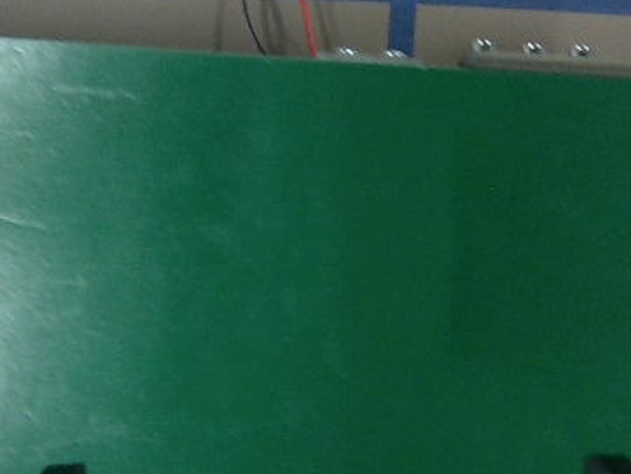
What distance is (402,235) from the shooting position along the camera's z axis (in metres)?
0.244

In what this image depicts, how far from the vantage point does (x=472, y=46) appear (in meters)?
0.303

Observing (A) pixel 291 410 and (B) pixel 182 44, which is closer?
(A) pixel 291 410

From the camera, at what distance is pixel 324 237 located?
24.5 cm

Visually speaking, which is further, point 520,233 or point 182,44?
point 182,44

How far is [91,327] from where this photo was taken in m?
0.252

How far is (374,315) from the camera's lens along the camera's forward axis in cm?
24.6

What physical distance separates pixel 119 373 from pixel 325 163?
3.59 inches

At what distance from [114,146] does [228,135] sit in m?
0.036

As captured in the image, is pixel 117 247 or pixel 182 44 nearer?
pixel 117 247

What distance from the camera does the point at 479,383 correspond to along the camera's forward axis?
0.245 metres

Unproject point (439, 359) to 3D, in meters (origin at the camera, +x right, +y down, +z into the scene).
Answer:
(0.037, 0.036, 0.245)

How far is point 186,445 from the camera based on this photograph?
251mm

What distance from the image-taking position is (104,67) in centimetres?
24.7

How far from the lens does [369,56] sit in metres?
0.307

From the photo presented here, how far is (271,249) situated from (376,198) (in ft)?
0.116

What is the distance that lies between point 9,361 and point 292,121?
117 millimetres

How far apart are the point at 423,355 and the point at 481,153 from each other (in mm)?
63

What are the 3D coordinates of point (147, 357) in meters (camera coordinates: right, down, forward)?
(-0.052, 0.037, 0.251)

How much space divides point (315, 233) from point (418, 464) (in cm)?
7.5

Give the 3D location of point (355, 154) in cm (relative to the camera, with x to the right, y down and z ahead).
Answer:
(1.2, -2.5, 24.3)
